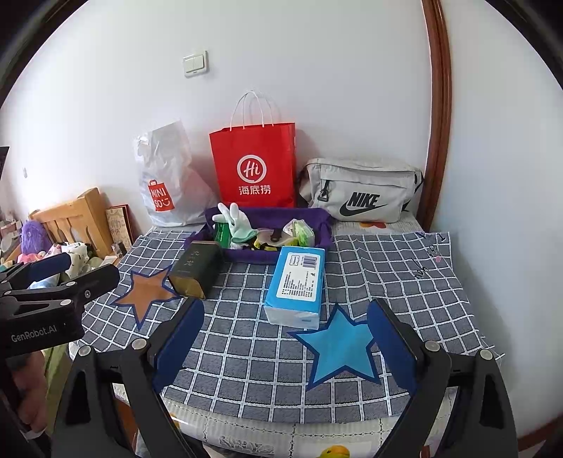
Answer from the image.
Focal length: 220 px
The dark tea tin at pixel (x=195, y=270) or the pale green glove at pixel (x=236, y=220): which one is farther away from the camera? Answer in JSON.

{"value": "pale green glove"}

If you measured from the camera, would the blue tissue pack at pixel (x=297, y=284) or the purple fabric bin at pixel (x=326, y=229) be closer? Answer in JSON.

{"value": "blue tissue pack"}

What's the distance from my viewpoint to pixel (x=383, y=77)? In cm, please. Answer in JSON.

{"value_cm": 49.4}

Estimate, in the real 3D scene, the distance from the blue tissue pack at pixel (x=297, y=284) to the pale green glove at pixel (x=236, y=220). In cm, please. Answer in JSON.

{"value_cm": 25.4}

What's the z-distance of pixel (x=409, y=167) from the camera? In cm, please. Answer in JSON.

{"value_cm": 55.8}

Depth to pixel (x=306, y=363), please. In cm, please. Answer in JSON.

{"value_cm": 29.9}

